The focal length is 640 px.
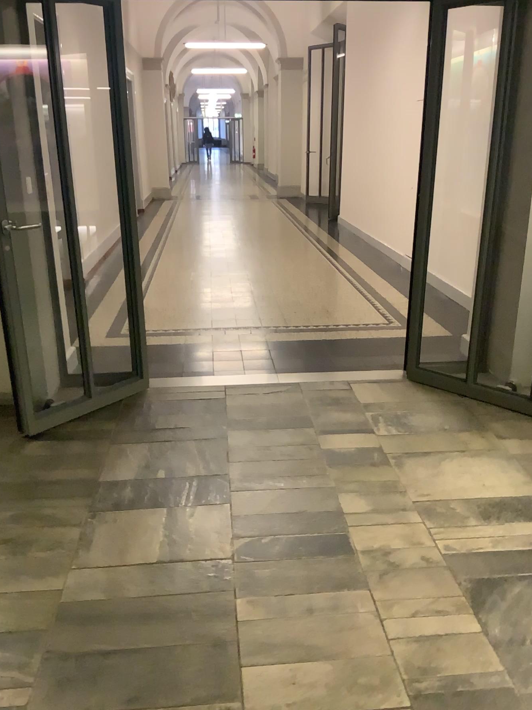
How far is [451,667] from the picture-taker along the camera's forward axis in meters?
1.85

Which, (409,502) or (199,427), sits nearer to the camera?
(409,502)

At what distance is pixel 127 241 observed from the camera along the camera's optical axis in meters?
3.56

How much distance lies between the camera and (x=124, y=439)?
3.19 m

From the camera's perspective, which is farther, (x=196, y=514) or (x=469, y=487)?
(x=469, y=487)

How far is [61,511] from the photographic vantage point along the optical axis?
2.61 m

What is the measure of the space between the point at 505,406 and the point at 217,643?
2279 millimetres

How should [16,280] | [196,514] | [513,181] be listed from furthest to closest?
[513,181], [16,280], [196,514]

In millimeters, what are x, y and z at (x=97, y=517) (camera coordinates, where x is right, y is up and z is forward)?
(-679, -653, 2571)

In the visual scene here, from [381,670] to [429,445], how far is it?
147 cm

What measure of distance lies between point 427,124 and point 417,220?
0.53 metres

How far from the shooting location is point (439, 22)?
3286 mm

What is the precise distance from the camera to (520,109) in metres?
3.47

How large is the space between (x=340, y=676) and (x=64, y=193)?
2.92 m

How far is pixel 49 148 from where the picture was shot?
350 cm

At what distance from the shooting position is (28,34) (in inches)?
125

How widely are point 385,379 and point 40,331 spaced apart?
2.04m

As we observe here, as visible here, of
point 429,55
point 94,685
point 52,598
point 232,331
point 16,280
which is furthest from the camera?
point 232,331

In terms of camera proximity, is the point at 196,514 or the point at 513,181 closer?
the point at 196,514

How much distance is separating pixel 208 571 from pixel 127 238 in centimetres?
200

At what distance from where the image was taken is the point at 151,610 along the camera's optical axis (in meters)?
2.08

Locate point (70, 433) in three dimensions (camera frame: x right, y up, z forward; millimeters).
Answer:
(-998, -399, 3254)

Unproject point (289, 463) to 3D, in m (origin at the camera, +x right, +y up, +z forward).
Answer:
(0.11, -0.50, 2.98)
